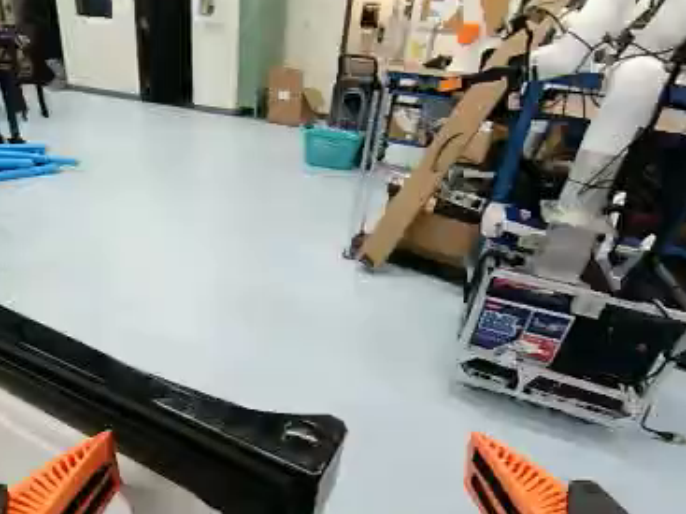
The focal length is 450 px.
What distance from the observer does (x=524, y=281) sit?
138.8 centimetres

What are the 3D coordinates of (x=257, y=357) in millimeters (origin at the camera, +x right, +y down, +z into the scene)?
(-297, 348, 1496)

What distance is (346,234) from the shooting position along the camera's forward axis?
9.238ft

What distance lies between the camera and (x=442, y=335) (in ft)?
6.096

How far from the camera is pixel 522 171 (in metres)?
2.219

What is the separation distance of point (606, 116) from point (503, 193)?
0.714m

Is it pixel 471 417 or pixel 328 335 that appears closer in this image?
pixel 471 417

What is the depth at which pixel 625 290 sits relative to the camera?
137.7 cm

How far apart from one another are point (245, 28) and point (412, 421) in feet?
19.852

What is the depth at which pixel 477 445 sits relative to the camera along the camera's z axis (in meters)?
0.166

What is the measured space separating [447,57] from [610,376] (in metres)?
3.975

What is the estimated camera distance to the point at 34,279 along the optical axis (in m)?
1.743

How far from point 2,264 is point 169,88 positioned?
5.556 meters

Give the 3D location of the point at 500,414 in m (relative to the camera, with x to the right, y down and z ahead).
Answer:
(0.508, 0.510, 1.446)

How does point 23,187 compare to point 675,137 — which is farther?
point 23,187

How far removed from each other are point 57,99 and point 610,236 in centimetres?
678.2

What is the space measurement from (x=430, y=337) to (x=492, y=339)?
15.57 inches

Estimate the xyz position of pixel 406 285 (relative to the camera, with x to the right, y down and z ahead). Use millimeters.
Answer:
(309, 149, 2277)

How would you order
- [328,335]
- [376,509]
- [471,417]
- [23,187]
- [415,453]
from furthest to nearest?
[23,187] → [328,335] → [471,417] → [415,453] → [376,509]

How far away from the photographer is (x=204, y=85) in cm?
651.5

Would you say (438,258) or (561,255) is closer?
(561,255)

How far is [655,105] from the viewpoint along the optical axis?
4.383ft

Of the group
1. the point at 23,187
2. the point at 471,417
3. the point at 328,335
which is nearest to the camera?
the point at 471,417
